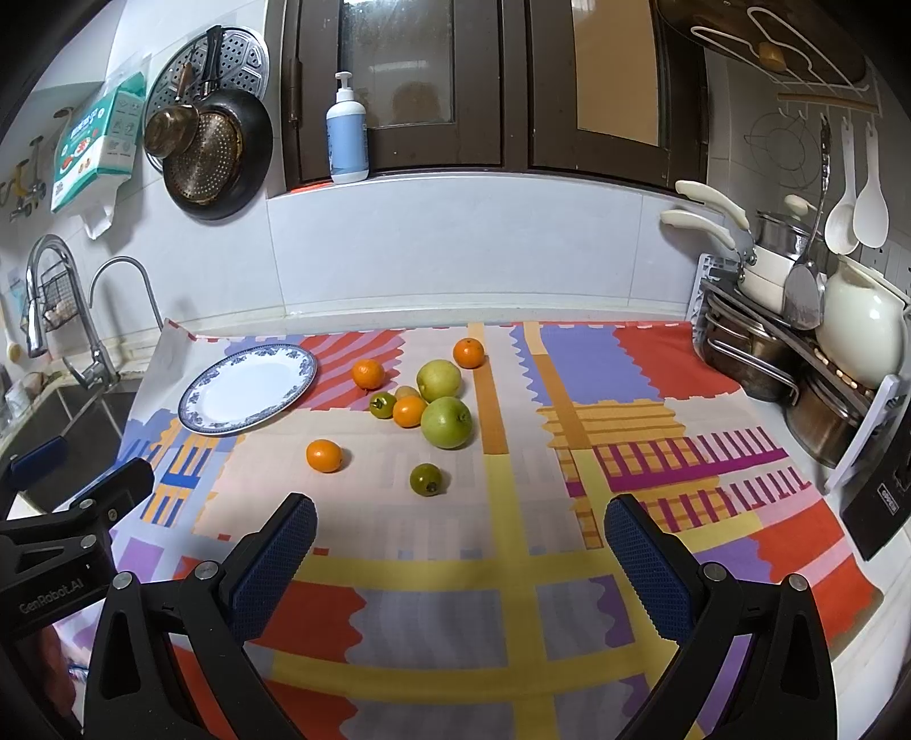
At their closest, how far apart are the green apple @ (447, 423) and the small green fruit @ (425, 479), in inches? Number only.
1.5

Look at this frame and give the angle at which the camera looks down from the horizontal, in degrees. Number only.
32

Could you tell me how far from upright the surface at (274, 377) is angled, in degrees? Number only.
87

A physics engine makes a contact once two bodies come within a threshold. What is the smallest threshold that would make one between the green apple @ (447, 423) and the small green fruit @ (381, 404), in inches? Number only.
2.1

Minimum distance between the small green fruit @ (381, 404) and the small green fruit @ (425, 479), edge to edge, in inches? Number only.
3.9

